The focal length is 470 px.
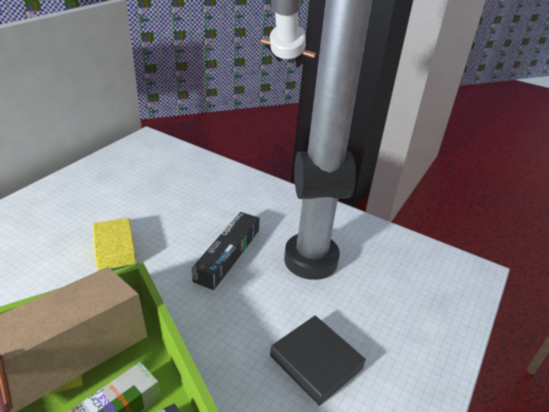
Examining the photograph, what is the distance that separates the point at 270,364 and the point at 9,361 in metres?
0.338

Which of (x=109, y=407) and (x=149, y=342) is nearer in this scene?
(x=109, y=407)

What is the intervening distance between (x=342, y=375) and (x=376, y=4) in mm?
1623

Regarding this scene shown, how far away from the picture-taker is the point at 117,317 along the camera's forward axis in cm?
61.9

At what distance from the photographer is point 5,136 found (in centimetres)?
95.5

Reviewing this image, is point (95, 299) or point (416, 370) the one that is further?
point (416, 370)

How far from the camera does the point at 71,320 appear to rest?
58.7 centimetres

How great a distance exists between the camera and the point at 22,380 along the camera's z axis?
0.554m

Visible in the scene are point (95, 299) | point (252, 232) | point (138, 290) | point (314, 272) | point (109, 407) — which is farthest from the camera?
point (252, 232)

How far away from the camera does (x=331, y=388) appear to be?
0.636 metres

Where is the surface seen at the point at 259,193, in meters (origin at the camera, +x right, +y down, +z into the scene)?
(-0.034, -0.027, 1.037)

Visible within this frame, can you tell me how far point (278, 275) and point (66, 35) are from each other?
0.678 m

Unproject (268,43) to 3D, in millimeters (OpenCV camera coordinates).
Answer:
(-13, -352, 1015)

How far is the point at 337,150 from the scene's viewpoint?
70.0cm

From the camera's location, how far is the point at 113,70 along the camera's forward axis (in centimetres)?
113.3

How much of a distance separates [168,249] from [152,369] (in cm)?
25.7

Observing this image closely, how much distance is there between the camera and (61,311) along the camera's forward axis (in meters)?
0.602
